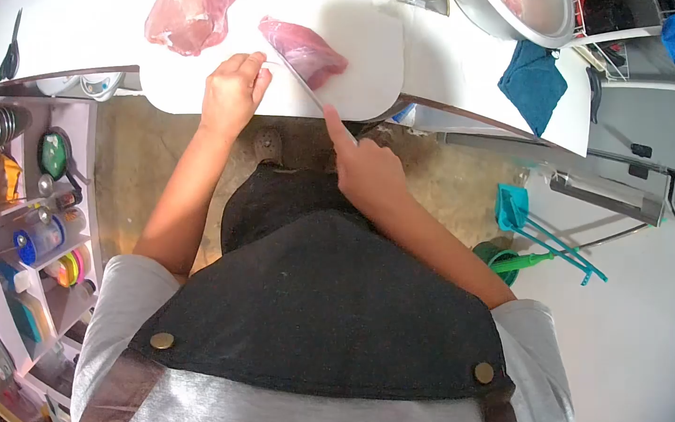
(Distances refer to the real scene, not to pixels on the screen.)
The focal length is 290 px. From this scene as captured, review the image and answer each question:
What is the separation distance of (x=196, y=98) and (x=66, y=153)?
123.0cm

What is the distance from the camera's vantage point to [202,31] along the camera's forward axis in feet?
0.901

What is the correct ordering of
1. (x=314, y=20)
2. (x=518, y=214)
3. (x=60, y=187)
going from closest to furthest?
(x=314, y=20) < (x=60, y=187) < (x=518, y=214)

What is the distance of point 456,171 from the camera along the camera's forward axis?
139.1cm

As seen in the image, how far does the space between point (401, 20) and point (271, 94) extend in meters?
0.218

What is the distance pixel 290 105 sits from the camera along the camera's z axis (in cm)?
35.6

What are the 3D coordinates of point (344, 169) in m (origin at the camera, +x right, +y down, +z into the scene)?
(0.008, -0.047, 0.328)

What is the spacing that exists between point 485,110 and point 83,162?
1564 mm

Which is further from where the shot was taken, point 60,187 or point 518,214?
point 518,214

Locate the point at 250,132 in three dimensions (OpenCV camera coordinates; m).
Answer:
(-0.350, -0.321, 1.109)

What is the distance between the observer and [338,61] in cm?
32.5

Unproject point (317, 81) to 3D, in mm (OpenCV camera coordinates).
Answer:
(-22, -162, 337)

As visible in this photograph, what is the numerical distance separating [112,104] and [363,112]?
4.294 feet

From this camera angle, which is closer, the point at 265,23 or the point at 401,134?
the point at 265,23

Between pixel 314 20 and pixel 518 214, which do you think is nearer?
pixel 314 20

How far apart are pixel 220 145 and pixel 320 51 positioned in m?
0.165

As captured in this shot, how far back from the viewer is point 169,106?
0.324m

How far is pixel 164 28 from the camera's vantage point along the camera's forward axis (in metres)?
0.250

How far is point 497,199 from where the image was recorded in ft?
4.601

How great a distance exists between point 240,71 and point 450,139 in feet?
3.987

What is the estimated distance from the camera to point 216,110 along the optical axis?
0.963 feet

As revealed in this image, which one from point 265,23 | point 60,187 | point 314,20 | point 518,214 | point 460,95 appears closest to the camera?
point 265,23

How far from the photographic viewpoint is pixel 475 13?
0.324m
